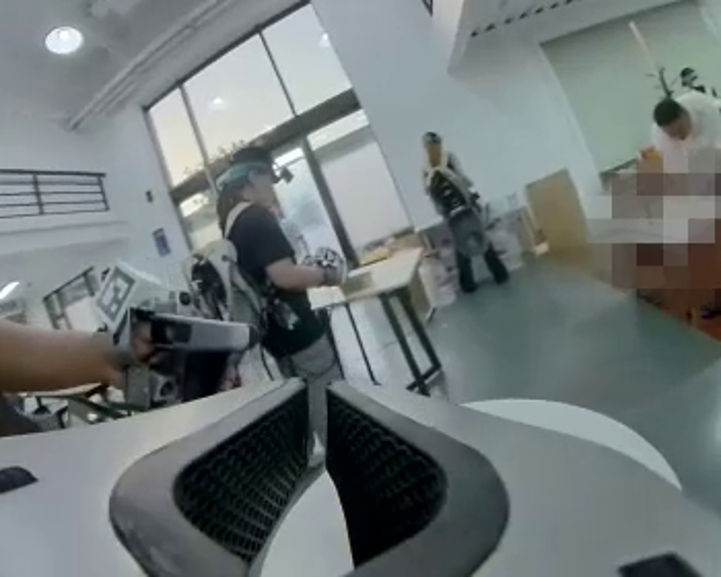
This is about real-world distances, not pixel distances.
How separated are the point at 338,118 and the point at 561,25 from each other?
129.85 inches

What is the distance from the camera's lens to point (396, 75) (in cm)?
340.5

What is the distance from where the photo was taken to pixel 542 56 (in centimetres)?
305.9

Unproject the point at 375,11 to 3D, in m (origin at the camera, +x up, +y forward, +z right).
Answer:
(3.565, 3.131, 0.322)

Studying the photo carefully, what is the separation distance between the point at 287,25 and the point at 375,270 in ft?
14.146

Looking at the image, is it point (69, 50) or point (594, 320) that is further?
point (69, 50)

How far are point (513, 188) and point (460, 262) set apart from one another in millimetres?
1365

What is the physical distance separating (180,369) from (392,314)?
51.43 inches

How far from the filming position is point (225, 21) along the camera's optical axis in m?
3.274

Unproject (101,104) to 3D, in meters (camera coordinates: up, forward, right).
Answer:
(2.994, 3.599, -4.347)

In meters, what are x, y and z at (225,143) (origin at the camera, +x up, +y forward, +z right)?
(2.244, 4.235, -2.095)

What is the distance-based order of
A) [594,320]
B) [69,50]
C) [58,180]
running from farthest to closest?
[58,180] > [69,50] > [594,320]

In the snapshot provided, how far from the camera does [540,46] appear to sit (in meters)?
3.022

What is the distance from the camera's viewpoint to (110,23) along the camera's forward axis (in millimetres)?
2694

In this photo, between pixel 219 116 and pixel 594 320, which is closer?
pixel 594 320

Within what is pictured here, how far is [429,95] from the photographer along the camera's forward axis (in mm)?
3422

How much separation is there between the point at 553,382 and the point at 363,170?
3.488 metres

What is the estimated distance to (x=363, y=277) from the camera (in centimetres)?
146.5

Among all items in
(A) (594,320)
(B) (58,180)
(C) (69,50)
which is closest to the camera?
(A) (594,320)

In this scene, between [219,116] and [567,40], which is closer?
[567,40]

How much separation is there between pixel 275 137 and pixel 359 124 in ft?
4.138

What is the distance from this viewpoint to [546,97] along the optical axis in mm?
3208

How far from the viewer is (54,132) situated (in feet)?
10.975
